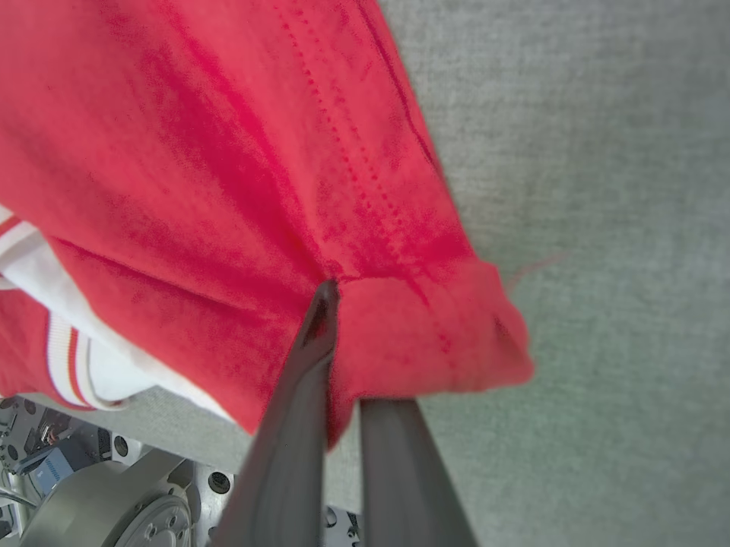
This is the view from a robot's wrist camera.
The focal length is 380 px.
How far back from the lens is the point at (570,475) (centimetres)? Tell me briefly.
Seen from the camera, the point at (570,475) lies at a depth of 10.8 centimetres.
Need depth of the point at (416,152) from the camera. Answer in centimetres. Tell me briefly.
The camera is separated from the point at (416,152) by 9.7 centimetres.
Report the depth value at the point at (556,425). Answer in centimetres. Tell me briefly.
Relative to the camera, the point at (556,425) sits at a depth of 10.5 centimetres.
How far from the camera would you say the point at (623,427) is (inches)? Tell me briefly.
The camera sees the point at (623,427) at a depth of 4.0 inches.
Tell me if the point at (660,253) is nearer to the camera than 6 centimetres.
no
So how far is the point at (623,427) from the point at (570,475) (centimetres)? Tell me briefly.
The point at (623,427) and the point at (570,475) are 2.1 centimetres apart.
